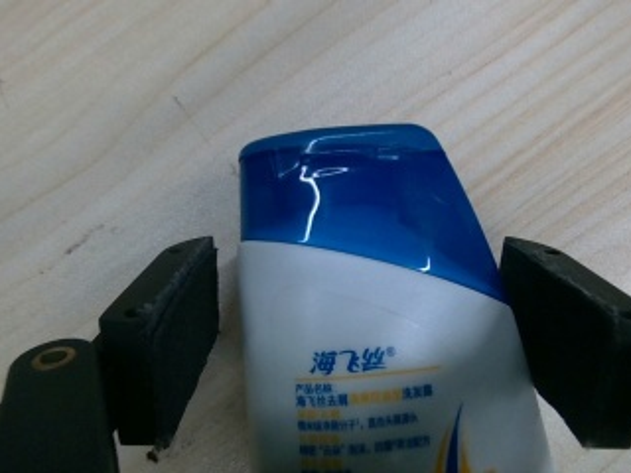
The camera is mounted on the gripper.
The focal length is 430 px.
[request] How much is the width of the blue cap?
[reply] 2.7 centimeters.
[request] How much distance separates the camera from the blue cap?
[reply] 8.1 centimeters.
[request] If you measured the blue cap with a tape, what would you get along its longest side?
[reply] 4.5 centimeters.
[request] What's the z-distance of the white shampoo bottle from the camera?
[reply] 7.6 centimeters.
